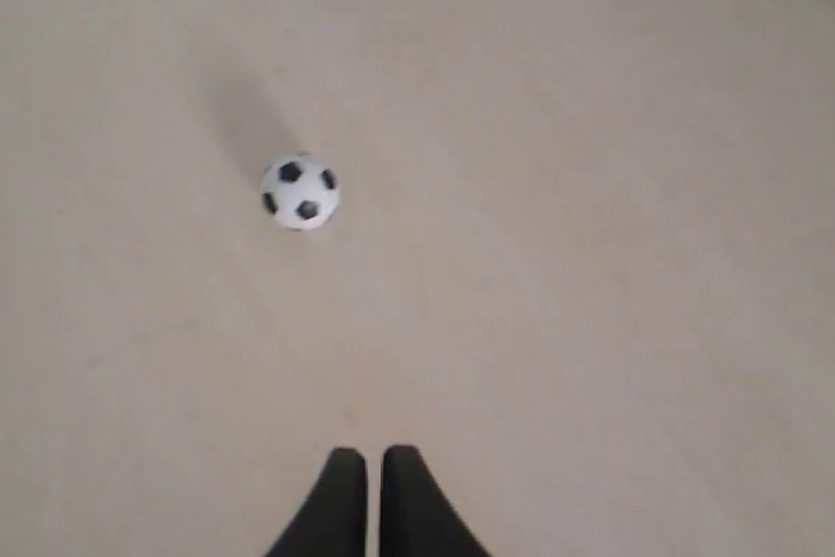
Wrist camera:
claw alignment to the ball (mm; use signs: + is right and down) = [-31, -16]
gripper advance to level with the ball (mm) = 197
